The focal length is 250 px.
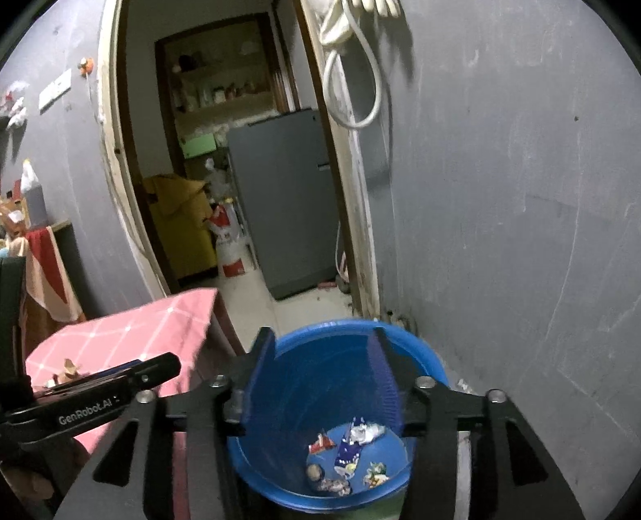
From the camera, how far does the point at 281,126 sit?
0.97 metres

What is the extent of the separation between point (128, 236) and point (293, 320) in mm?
770

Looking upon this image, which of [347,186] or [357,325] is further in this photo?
[347,186]

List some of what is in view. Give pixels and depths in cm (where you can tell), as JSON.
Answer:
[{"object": "open doorway", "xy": [223, 159]}, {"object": "blue basin", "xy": [426, 365], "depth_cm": 26.3}]

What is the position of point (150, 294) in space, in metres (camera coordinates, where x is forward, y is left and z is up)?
(0.687, 0.560, -0.108)

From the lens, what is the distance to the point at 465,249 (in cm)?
53.1

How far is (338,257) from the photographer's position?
1231mm

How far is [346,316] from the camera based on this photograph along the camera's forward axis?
1.06 meters

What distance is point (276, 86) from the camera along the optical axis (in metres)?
1.57

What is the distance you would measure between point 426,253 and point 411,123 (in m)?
0.37

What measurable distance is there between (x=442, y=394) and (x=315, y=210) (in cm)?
110.7

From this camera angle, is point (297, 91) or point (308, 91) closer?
point (308, 91)

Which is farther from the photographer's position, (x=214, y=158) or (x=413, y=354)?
(x=214, y=158)

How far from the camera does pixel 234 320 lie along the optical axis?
3.910 ft

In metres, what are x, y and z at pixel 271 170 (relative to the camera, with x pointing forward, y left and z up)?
(1.014, 0.208, 0.386)

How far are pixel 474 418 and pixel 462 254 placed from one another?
57.2 centimetres

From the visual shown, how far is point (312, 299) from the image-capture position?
1.22 metres

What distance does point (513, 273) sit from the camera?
39.5 centimetres
